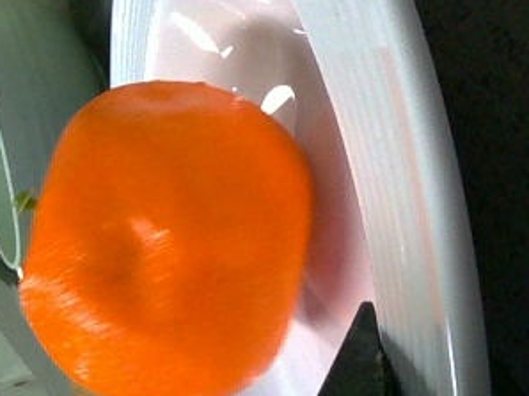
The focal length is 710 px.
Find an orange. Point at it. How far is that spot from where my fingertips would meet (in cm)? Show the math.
Where the fingertips would meet: at (386, 322), depth: about 10.0 cm
Orange: at (171, 233), depth: about 13.1 cm
Forward = object depth - fingertip depth = 13.1 - 10.0 = 3.1 cm
Right of the fingertips: about -3.7 cm
Down from the fingertips: about -0.9 cm
Total distance = sqrt(forward^2 + right^2 + down^2) = sqrt(3.1^2 + (-3.7)^2 + (-0.9)^2) = 4.9 cm
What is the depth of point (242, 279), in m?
0.136
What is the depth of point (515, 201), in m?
0.134
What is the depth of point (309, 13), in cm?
9.9
